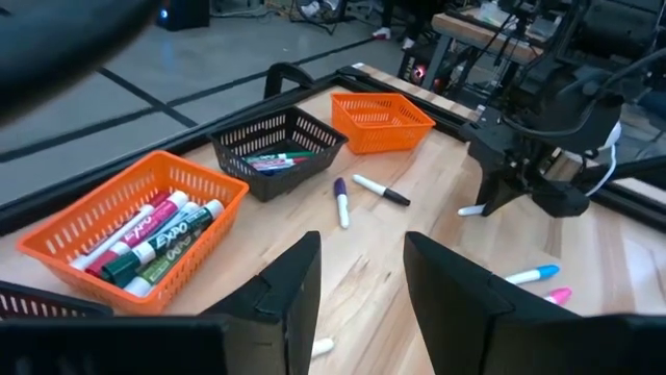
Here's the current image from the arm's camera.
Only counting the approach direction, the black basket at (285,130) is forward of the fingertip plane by 42.1 centimetres.
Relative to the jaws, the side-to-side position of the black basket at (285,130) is 8.8 centimetres left.
